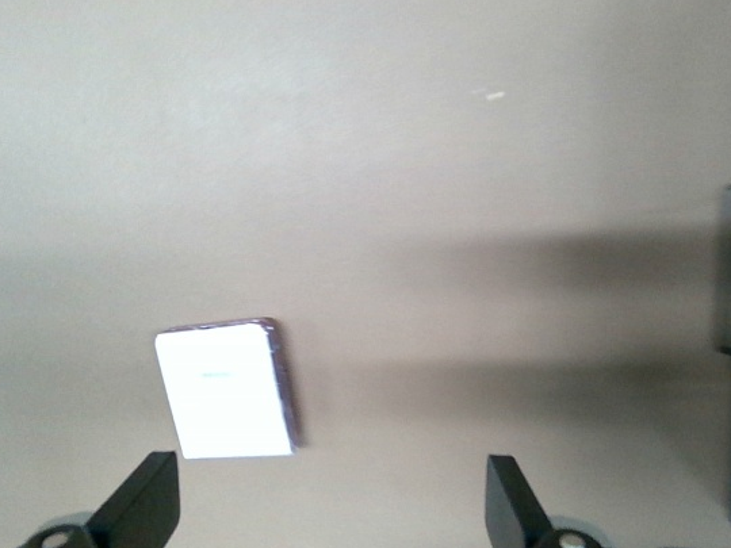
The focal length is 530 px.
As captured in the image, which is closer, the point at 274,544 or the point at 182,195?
the point at 182,195

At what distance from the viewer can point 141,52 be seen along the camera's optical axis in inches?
11.82

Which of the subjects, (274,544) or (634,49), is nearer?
(634,49)

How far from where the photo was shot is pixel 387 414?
1.048 ft

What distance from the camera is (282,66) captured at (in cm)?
28.9

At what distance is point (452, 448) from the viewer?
1.040 feet

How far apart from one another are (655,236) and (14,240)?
387mm

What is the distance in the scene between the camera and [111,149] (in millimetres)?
316

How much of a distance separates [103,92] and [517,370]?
292 millimetres

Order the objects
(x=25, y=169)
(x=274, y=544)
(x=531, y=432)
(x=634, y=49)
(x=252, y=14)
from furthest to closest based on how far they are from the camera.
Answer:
1. (x=274, y=544)
2. (x=25, y=169)
3. (x=531, y=432)
4. (x=252, y=14)
5. (x=634, y=49)

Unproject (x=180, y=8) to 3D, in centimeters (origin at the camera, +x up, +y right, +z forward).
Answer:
(14.8, -10.3, 29.2)

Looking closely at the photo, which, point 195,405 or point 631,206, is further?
point 195,405

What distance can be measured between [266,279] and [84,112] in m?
0.15

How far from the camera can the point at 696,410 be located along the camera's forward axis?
286mm

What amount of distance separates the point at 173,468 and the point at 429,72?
0.738 ft

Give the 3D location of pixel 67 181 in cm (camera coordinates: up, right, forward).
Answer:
(5.7, -18.5, 32.5)

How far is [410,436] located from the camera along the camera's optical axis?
32.0 centimetres

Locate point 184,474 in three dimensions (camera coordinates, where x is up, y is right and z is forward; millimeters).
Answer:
(-136, -122, 353)

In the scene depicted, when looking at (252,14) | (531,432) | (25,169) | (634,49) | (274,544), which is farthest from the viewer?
(274,544)

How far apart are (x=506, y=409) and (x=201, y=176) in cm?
22.6

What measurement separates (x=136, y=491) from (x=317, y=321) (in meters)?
0.19

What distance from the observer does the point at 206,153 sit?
1.004ft

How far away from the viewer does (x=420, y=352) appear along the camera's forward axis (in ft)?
1.01
